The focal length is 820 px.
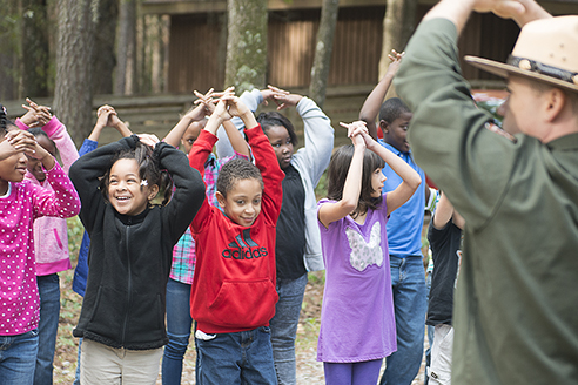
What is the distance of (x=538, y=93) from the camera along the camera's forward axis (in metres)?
2.29

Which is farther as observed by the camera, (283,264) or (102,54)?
(102,54)

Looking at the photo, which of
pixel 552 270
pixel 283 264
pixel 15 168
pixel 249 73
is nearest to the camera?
pixel 552 270

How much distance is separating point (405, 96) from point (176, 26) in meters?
19.7

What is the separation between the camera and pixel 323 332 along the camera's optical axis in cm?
460

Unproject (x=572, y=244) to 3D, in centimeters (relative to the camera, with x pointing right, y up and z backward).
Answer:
(72, -13, -210)

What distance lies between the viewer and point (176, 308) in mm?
5631

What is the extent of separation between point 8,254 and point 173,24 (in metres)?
18.1

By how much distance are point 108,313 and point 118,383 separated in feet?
1.18

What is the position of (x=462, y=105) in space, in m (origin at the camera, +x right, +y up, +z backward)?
(0.46, 0.23, -2.21)

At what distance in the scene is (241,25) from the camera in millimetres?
9936

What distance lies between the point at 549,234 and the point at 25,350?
2.86 meters

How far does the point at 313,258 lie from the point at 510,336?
361 cm

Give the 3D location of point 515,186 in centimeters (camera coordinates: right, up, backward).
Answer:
(58, 2, -211)

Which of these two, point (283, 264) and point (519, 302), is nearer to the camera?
point (519, 302)

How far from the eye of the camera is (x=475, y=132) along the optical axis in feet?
7.15

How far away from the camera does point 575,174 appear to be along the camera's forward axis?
215cm

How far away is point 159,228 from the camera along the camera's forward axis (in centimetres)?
416

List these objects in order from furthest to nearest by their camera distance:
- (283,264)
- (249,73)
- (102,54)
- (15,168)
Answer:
(102,54), (249,73), (283,264), (15,168)

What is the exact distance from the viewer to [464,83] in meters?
2.25

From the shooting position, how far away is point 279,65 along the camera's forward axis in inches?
786

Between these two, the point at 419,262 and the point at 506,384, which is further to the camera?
the point at 419,262

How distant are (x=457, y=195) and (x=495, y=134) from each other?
0.62ft
